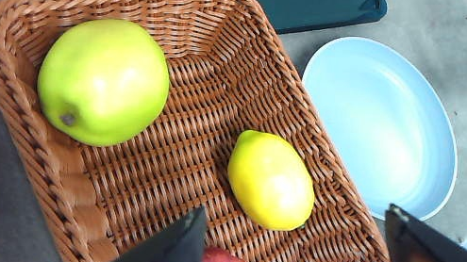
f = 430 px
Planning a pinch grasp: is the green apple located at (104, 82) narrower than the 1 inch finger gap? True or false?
false

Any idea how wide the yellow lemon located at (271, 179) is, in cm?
approximately 5.5 centimeters

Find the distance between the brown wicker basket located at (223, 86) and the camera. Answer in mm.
approximately 372 millimeters

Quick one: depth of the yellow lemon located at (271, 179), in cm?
approximately 29.5 centimeters

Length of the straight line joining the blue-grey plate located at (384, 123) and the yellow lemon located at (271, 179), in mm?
approximately 211 millimeters

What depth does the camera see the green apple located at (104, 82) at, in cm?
approximately 24.7 centimeters

